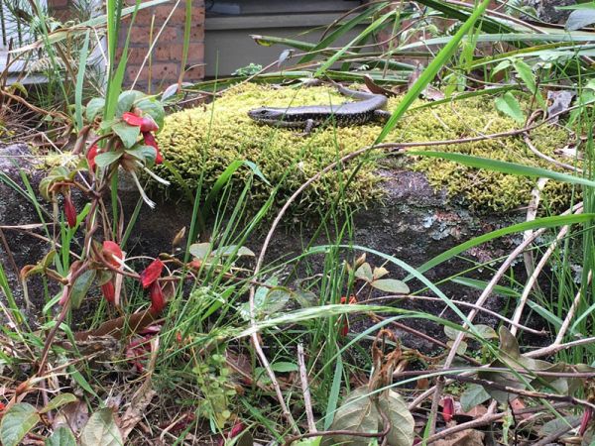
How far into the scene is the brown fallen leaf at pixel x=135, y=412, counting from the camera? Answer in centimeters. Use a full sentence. From where the picture was taken, the brown fallen leaf at pixel x=135, y=412 is about 103.0 centimeters away.
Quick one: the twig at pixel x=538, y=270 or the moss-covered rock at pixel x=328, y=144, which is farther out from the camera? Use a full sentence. Of the moss-covered rock at pixel x=328, y=144 and the twig at pixel x=538, y=270, the more distant from the viewpoint is the moss-covered rock.
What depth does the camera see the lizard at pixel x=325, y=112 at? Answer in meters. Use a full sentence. In this image, the depth of the lizard at pixel x=325, y=112 is roughly 1.439 meters.
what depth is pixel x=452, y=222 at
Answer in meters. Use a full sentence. Seen from the camera, pixel x=452, y=222 lies at a depth of 1.218 meters.
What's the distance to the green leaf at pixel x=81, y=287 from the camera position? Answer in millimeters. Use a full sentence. The z-distance from the camera to the green leaf at pixel x=81, y=287 is 1037 millimeters.
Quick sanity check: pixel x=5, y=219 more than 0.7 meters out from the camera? Yes.
